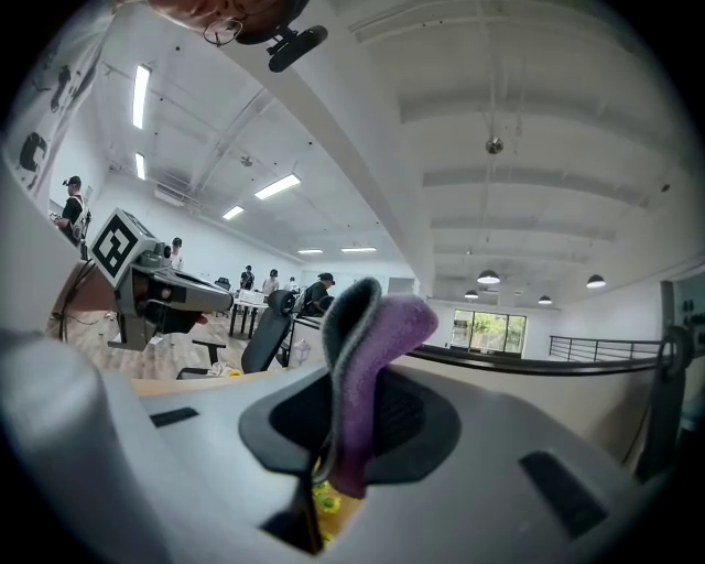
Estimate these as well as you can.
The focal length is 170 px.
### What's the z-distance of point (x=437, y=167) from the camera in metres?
2.43 metres.

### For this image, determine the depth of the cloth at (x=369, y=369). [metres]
0.08 metres.

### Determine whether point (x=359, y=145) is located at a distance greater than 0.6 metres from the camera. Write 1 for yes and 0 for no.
1

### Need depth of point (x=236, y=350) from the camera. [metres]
2.27 metres.

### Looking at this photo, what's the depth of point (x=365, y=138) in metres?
1.08 metres.

